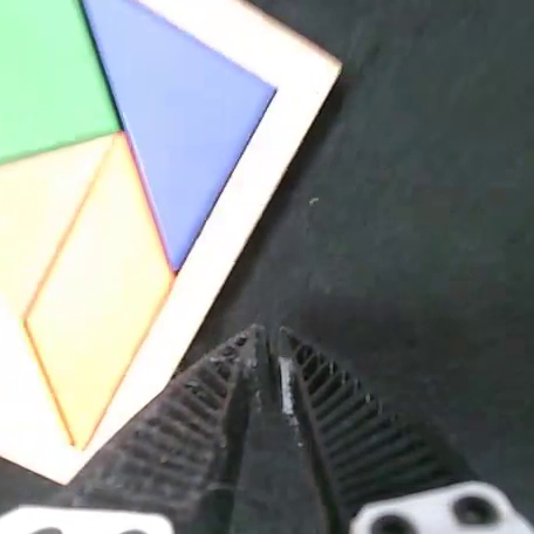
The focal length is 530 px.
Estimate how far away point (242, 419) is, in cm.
10.8
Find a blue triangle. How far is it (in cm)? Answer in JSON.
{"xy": [179, 105], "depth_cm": 12.4}
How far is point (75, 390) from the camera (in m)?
0.133
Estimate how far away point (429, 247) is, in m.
0.136
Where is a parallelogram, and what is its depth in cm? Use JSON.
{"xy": [97, 294], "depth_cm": 13.0}
